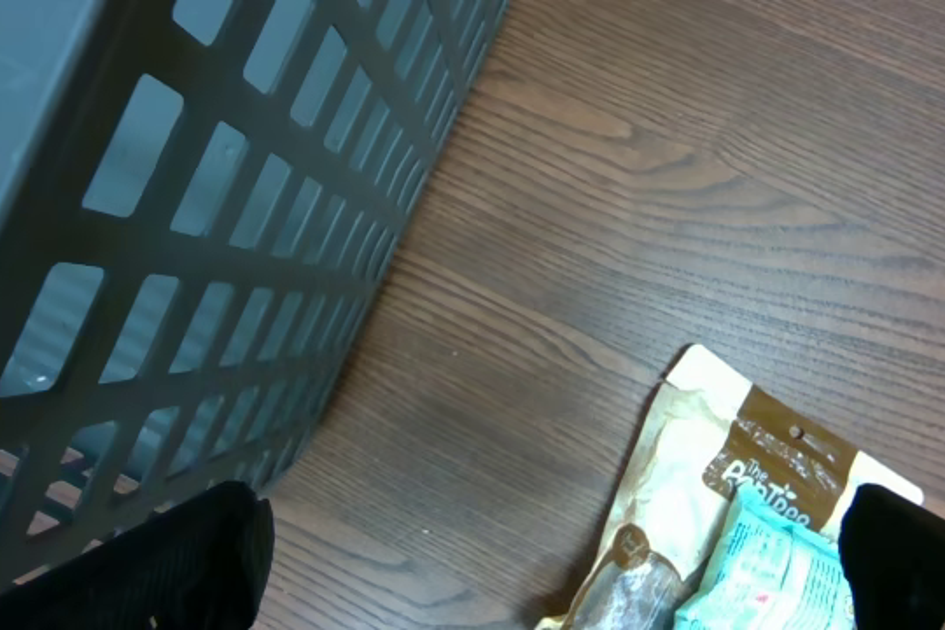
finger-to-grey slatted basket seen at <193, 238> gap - 105 mm
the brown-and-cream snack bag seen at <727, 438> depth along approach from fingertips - 178 mm
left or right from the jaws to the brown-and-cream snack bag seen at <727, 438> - right
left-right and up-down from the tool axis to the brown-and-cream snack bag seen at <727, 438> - right: 104 mm, down: 123 mm
